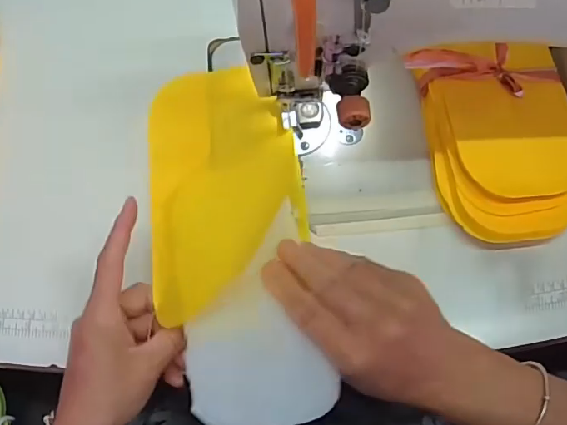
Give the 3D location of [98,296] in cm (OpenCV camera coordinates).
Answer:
(-11.5, 5.5, 30.7)

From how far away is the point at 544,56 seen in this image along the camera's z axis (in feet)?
1.278

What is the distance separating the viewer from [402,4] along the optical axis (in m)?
0.239

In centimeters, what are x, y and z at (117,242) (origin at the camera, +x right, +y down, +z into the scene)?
(-10.7, 2.0, 32.0)

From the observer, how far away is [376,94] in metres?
0.419

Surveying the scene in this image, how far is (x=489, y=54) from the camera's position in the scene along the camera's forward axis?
0.382m

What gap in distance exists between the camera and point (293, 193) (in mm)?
387

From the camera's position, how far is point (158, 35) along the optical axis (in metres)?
0.521

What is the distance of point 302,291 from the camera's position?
12.32 inches

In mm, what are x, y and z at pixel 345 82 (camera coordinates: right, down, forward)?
(38, -73, 288)

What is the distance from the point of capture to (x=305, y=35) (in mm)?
220

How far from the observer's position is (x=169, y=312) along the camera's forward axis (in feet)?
1.072
